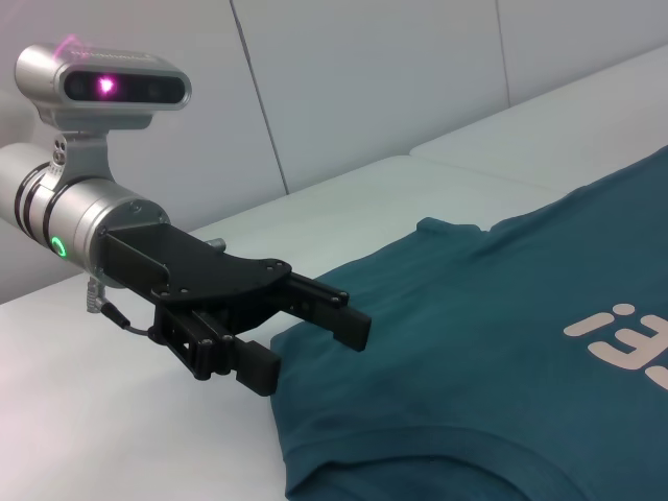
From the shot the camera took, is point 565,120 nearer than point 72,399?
No

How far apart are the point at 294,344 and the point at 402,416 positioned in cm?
13.4

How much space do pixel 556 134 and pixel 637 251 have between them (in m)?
0.355

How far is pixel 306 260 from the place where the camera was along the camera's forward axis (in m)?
0.651

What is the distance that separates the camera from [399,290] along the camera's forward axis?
525 millimetres

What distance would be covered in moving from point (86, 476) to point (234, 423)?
100 millimetres

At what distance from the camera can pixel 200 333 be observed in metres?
0.290

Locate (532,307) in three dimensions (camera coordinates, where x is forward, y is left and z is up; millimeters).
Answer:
(459, -139, -39)

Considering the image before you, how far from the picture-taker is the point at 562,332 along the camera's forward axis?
1.388ft

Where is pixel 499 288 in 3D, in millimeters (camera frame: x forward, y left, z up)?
(491, -123, -27)

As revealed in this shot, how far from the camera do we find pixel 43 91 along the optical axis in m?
0.333

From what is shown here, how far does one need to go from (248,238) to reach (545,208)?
0.339 m

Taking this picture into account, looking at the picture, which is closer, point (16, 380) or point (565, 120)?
point (16, 380)

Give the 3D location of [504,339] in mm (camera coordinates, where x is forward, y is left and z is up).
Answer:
(431, -111, -59)

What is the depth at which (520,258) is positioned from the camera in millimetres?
526

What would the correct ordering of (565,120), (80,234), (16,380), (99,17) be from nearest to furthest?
(80,234)
(16,380)
(99,17)
(565,120)

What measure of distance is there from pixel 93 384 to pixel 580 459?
1.254 ft

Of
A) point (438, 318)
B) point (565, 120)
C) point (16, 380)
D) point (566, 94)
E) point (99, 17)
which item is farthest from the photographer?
point (566, 94)

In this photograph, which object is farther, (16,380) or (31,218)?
(16,380)

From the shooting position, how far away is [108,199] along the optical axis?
14.38 inches

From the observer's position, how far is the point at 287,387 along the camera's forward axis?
0.445 meters

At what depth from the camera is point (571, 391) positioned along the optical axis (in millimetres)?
369

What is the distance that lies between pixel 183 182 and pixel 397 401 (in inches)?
20.67
